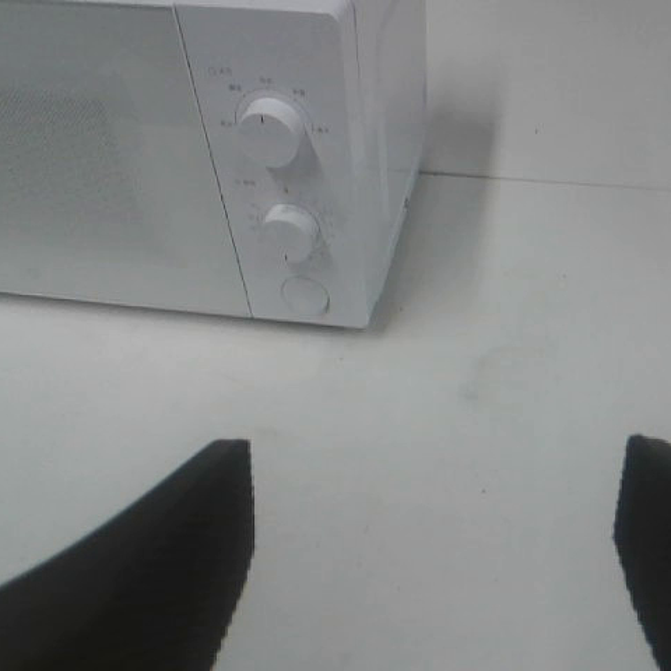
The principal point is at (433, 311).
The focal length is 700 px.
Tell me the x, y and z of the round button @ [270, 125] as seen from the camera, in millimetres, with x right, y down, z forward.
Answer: -93, -105, 402
